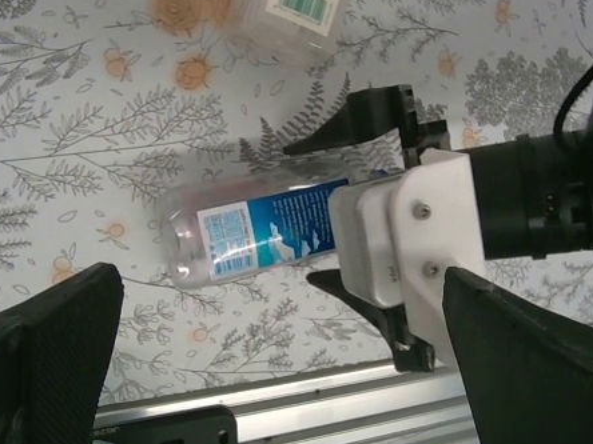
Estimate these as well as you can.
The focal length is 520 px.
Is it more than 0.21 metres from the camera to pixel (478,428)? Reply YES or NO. NO
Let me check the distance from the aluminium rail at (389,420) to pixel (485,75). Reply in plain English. Roughly 0.276 metres in a straight line.
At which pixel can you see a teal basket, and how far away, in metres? I can't answer that: there isn't a teal basket in the photo.
